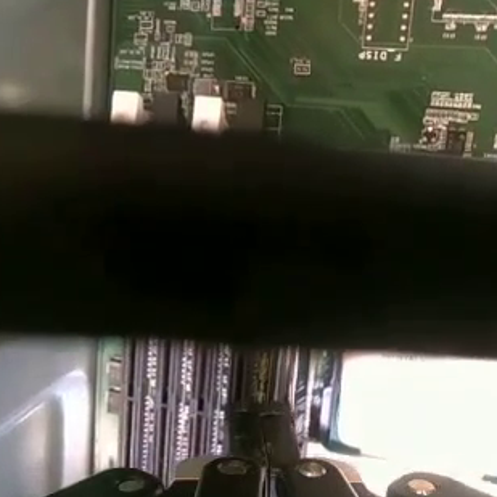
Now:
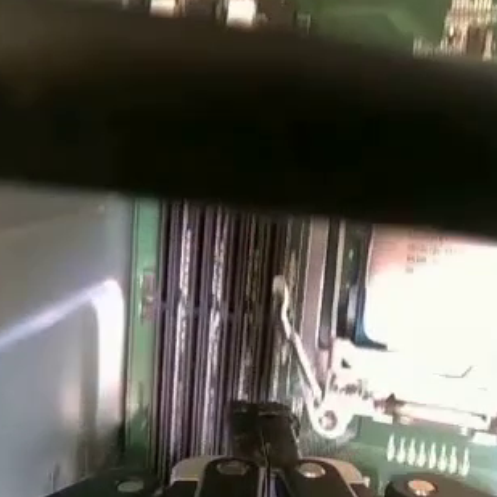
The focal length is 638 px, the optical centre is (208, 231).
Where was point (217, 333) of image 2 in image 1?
[187, 426]
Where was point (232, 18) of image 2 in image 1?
[198, 118]
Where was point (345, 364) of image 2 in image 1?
hidden
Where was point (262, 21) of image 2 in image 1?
[230, 119]
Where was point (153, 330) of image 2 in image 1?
[120, 420]
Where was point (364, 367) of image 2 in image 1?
hidden
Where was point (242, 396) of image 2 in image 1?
hidden
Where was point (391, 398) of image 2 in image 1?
out of view
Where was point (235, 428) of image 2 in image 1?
on the gripper
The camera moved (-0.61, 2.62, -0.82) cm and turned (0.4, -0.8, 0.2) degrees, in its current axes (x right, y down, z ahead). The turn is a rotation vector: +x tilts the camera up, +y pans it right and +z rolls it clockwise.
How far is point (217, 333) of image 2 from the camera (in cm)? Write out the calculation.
Match in image 1: (187, 426)
Lens distortion: small
Corrected for the turn = (187, 426) rotated by (-0.4, 0.8, -0.2) degrees = (197, 431)
Disparity in y = 431 − 333 = 98 px
Pixels from centre = 431 − 231 = 200 px
Depth = (focal length × move down − pixels from centre × move ahead) ÷ disparity = (638 × 2.62 − 200 × (-0.82)) ÷ 98 = (1671.56 − (-164)) ÷ 98 = 1835.56 ÷ 98 = 18.7 cm
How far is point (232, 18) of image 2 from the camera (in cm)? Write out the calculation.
Match in image 1: (198, 118)
Lens distortion: small
Corrected for the turn = (198, 118) rotated by (-0.4, 0.8, -0.2) degrees = (207, 123)
Disparity in y = 123 − 18 = 105 px
Pixels from centre = 123 − 231 = -108 px
Depth = (focal length × move down − pixels from centre × move ahead) ÷ disparity = (638 × 2.62 − (-108) × (-0.82)) ÷ 105 = (1671.56 − 88.56) ÷ 105 = 1583 ÷ 105 = 15.1 cm
